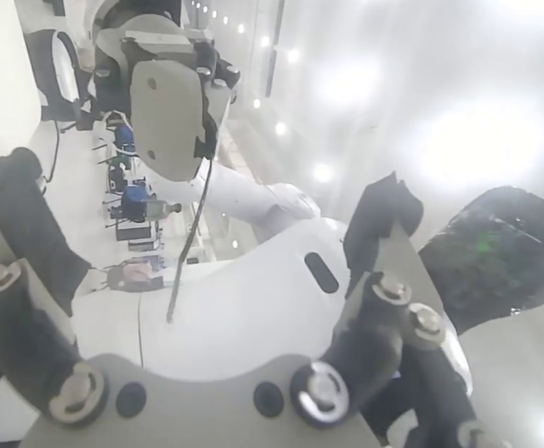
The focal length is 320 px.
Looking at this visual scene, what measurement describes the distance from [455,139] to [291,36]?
11.065ft

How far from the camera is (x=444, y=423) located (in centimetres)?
8.0

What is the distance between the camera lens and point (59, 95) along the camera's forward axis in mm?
1987

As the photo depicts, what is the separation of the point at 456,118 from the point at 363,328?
504.3 cm

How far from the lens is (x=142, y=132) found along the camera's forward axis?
150 millimetres

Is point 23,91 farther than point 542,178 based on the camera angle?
No

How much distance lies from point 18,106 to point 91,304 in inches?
16.78

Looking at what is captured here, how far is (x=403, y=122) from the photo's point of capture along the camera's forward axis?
4.838 m

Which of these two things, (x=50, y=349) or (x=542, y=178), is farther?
(x=542, y=178)

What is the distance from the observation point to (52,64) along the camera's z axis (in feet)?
5.964

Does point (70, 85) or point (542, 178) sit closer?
point (70, 85)

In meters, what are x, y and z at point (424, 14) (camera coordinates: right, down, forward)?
(1.945, -2.756, 4.242)

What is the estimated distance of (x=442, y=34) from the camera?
4203mm

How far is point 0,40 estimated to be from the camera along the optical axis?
0.437 m

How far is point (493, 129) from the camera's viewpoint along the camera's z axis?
4.179 meters

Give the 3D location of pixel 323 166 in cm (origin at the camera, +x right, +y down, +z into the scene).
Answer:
(88.8, -110.0, 604.9)

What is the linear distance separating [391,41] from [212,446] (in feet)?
18.126

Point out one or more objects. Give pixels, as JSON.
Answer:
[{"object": "thin black zip tie", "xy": [188, 243]}]
